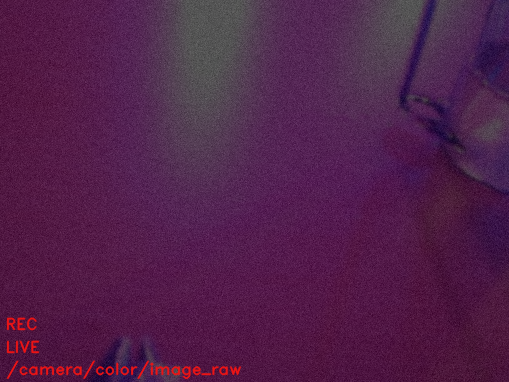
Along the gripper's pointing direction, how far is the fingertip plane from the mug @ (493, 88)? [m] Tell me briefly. 0.176 metres along the approach axis.
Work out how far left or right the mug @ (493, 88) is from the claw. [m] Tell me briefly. Estimate: 0.156 metres right.
